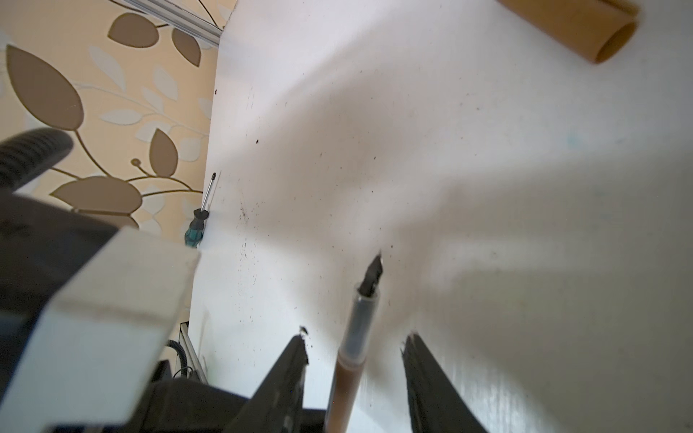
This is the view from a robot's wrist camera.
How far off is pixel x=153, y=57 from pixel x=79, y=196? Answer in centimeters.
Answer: 34.5 cm
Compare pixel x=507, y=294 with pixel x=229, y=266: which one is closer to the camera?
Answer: Pixel x=507, y=294
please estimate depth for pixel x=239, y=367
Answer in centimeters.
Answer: 31.0 cm
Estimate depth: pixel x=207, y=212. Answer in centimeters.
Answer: 52.3 cm
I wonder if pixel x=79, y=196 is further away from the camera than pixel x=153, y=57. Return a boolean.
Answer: False
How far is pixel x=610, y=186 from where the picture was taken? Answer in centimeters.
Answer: 7.8 cm
